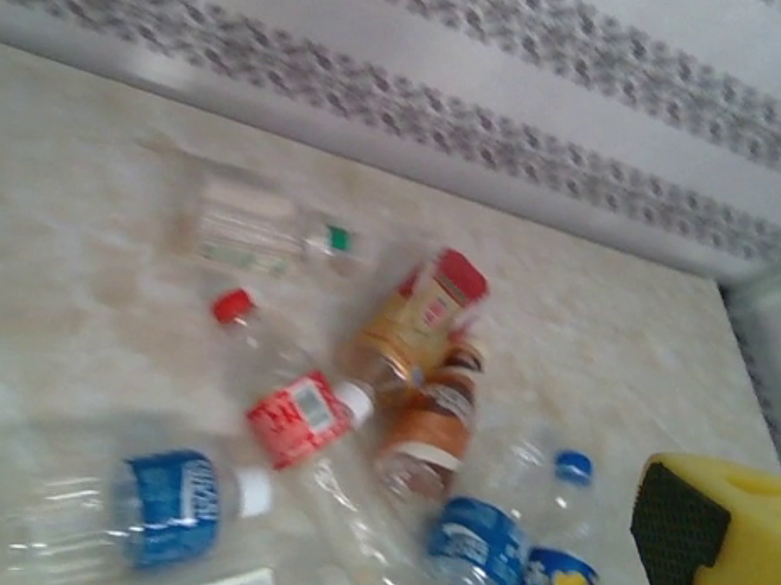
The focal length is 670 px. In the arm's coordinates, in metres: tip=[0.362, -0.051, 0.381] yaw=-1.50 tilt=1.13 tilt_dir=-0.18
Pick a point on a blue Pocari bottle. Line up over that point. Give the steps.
Blue Pocari bottle: pixel (164, 508)
Where the gripper would land: below the picture
Gap right in the picture ≈ 0.065 m
Gap up in the picture ≈ 0.064 m
Picture right, in the arm's axes = (cos(yaw), sin(yaw)) = (cos(-1.50), sin(-1.50)) = (0.071, -0.997)
Picture up, in the arm's axes = (-sin(yaw), cos(yaw)) = (0.997, 0.071)
Move = gap right × picture right + gap up × picture up = 0.065 × (0.071, -0.997) + 0.064 × (0.997, 0.071) = (0.068, -0.060) m
Goal = tip + move = (0.362, -0.051) + (0.068, -0.060) = (0.430, -0.111) m
Length of the move = √(0.068² + (-0.060)²) = 0.091 m
Lined up before moving (within 0.02 m)? 0.091 ≥ 0.02, so no
